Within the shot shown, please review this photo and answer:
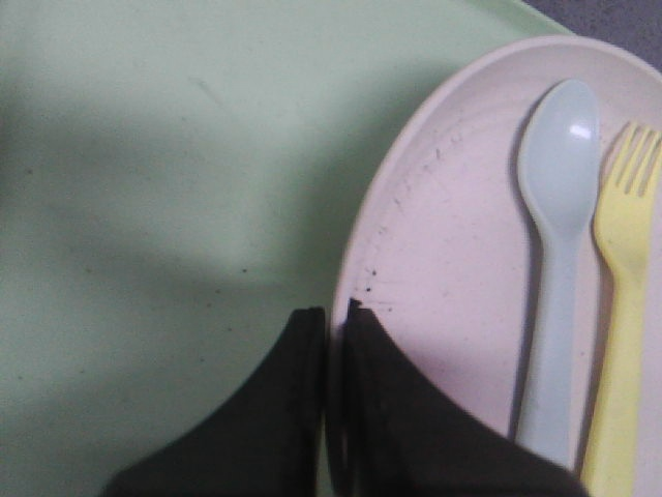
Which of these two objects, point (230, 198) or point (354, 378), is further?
point (230, 198)

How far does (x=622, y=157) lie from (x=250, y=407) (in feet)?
0.573

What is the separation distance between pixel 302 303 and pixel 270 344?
1.6 cm

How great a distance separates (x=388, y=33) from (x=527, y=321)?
0.398 ft

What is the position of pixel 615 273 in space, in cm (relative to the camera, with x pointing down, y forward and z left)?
(1.8, 18.8, -10.4)

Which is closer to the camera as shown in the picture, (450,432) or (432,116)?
(450,432)

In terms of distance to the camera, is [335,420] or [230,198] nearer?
[335,420]

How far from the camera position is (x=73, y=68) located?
135 millimetres

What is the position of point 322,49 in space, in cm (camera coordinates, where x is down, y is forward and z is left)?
(-6.3, 18.3, 0.3)

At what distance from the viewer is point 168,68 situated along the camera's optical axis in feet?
0.491

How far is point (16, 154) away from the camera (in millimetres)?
124

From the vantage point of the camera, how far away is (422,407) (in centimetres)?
7.4

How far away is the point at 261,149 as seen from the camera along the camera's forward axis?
0.161m

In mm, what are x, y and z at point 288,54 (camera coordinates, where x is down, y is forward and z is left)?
(-58, 174, 15)

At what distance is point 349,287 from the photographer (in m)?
0.120

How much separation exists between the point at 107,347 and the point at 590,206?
0.163 metres

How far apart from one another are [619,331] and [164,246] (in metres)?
0.159

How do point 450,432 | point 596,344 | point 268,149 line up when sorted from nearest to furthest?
point 450,432
point 268,149
point 596,344

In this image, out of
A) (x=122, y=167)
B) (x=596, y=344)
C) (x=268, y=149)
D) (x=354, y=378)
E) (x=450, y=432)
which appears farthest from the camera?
(x=596, y=344)

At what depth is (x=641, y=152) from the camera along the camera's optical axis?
7.56 inches

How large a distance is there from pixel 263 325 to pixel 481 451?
96mm

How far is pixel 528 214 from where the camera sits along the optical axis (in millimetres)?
177

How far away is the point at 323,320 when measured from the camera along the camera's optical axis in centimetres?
11.4
